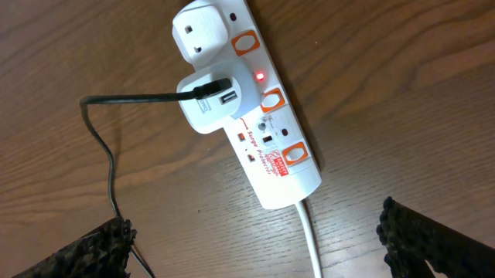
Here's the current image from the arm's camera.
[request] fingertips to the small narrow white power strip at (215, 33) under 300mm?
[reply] yes
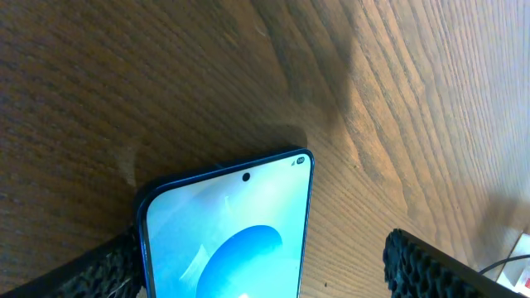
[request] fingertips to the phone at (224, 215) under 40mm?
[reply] yes
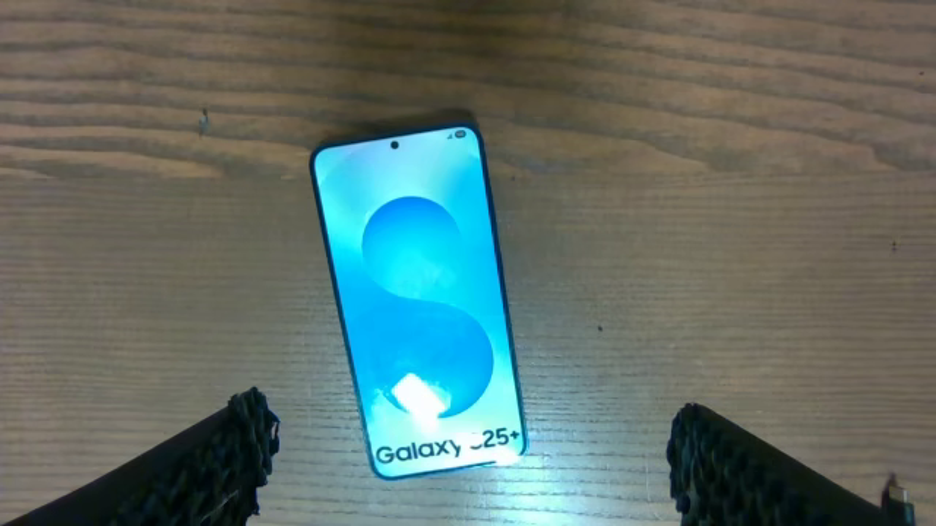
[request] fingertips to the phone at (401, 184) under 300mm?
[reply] yes
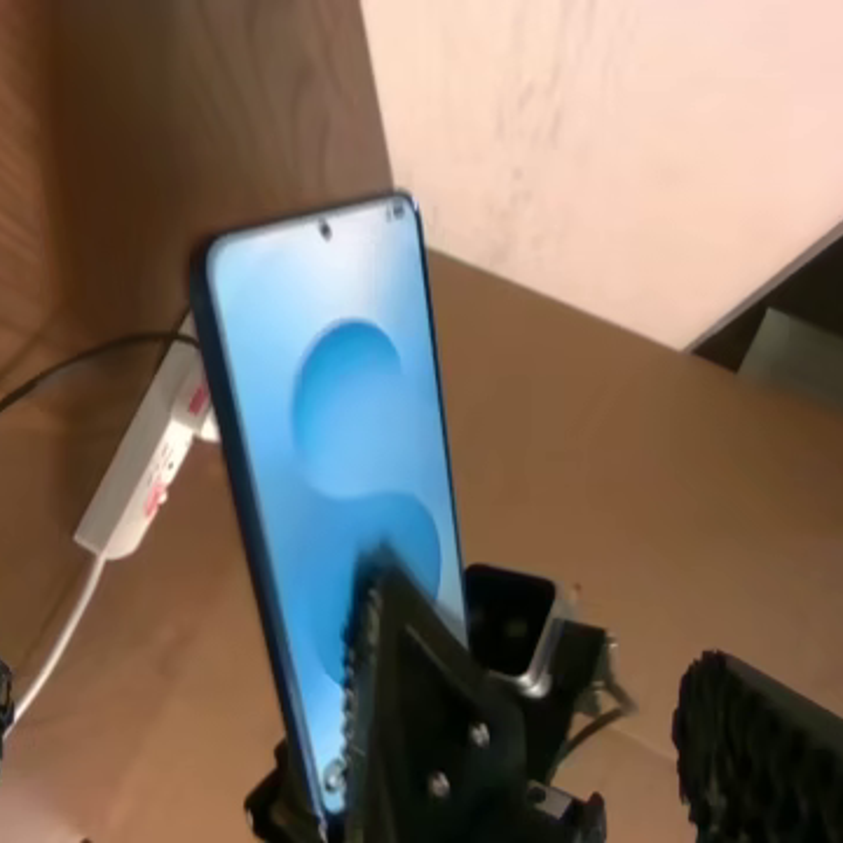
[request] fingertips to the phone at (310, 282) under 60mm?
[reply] no
